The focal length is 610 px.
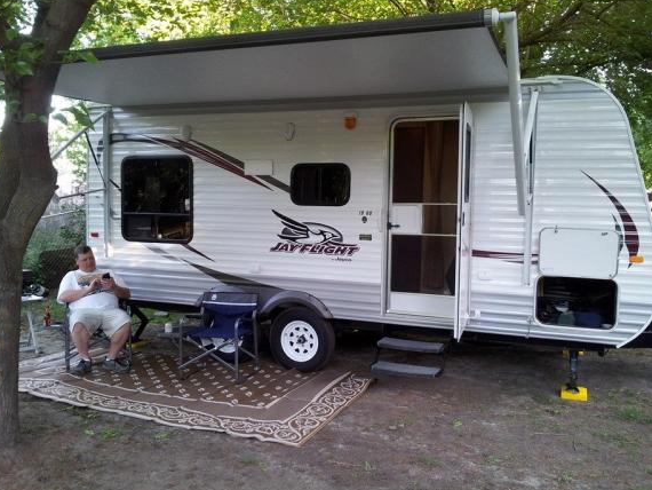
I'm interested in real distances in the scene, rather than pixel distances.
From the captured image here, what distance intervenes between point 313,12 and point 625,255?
624 cm

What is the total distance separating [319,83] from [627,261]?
279 centimetres

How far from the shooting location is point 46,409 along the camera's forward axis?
4.50 meters

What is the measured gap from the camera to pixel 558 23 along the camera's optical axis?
8105mm

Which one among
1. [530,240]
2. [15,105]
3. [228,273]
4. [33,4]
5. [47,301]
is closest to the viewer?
[15,105]

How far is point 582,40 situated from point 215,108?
535cm

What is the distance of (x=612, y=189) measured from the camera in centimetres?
472

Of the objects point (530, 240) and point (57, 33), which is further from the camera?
point (530, 240)

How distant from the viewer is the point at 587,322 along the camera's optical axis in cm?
487

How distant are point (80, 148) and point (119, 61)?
16511 millimetres

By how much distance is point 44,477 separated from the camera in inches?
135

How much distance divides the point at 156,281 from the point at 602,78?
6974mm

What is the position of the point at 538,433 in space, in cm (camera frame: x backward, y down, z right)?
(-420, 129, 146)

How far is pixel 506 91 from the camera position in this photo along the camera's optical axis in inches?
195

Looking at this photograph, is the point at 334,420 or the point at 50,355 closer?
the point at 334,420

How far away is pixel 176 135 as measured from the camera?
6196mm

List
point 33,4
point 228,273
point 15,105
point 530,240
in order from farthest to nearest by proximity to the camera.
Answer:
point 228,273 > point 530,240 > point 33,4 > point 15,105

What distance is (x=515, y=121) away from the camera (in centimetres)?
431

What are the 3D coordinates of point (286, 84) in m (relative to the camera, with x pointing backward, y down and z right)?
(-5.08, -1.33, -0.33)

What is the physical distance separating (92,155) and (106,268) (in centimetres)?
123

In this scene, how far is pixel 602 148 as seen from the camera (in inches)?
186

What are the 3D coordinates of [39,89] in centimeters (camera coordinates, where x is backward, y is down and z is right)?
(-350, -88, -163)

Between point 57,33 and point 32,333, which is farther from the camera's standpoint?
point 32,333
